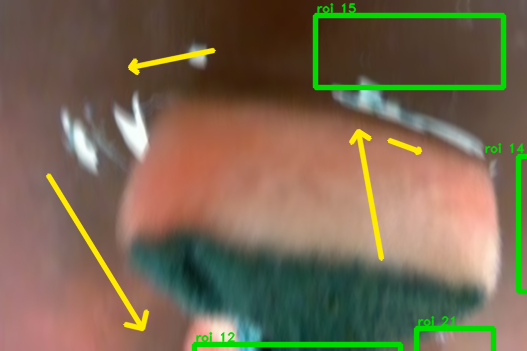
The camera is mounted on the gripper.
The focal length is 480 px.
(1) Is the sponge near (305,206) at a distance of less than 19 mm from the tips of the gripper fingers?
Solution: Nope.
